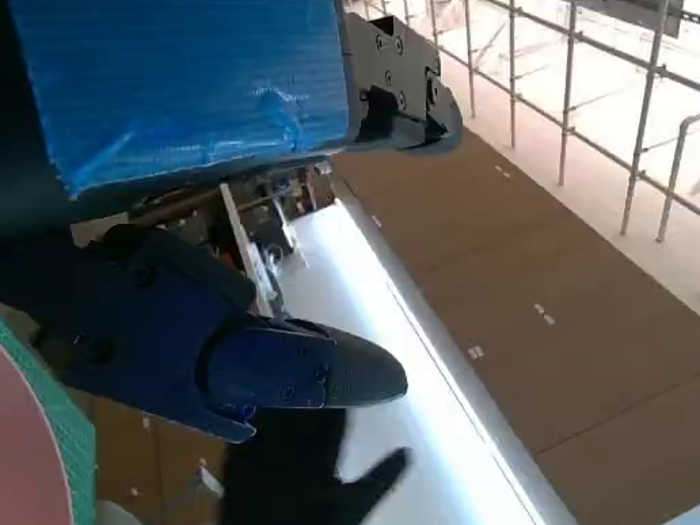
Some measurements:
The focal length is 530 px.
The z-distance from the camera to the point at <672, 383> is 1.75 m.
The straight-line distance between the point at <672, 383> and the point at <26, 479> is 1.92 m.
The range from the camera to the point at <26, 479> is 0.33 m.
